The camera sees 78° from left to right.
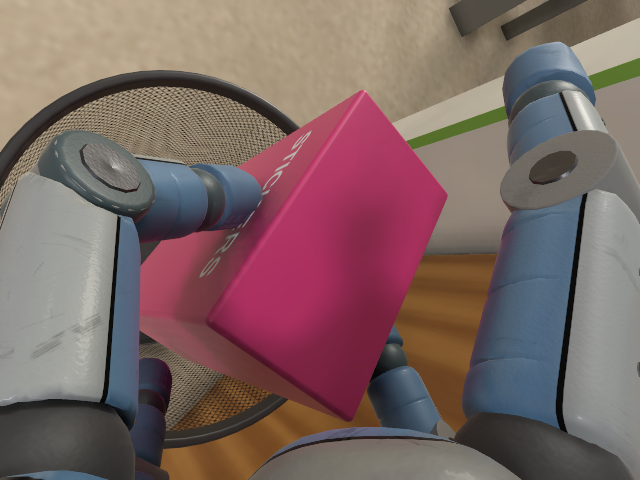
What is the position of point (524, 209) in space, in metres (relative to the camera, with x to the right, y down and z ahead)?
(0.038, -0.006, 0.073)

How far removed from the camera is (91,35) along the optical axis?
1.640 ft

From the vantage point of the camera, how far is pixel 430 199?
0.158 metres

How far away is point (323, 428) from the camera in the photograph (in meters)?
0.368

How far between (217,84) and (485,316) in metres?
0.274

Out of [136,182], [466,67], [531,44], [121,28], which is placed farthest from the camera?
[531,44]

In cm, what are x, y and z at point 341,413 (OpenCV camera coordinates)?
(0.7, 5.3, 12.0)

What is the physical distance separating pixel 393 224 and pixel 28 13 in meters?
0.558

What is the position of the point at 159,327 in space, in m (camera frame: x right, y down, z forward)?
(-0.066, 0.036, 0.162)

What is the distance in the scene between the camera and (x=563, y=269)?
0.059m

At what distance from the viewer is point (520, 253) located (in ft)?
0.214

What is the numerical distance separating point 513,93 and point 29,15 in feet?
1.905

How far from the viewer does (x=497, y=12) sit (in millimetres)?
832

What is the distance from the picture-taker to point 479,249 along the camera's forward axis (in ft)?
1.580

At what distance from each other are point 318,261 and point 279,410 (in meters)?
0.358

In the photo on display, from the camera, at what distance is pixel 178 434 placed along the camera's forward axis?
266 millimetres

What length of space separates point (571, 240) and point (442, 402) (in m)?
0.292

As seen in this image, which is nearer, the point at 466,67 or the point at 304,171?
the point at 304,171

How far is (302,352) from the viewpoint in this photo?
11.4cm

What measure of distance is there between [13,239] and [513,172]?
0.301 ft

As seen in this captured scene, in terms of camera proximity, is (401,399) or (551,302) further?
(401,399)

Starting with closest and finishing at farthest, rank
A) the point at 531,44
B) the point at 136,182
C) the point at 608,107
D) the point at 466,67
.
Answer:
1. the point at 136,182
2. the point at 608,107
3. the point at 466,67
4. the point at 531,44

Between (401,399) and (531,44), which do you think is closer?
(401,399)
